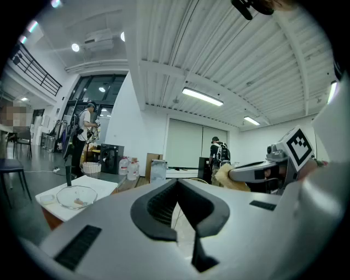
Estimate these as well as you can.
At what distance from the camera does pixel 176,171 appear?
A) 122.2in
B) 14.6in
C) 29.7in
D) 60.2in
A)

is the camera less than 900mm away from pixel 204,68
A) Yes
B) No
B)

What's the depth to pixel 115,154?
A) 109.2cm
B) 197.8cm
B)

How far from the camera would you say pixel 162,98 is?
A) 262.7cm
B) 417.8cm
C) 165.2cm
A)

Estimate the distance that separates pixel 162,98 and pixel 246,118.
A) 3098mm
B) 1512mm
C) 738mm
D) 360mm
A)

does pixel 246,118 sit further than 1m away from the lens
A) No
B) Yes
B)

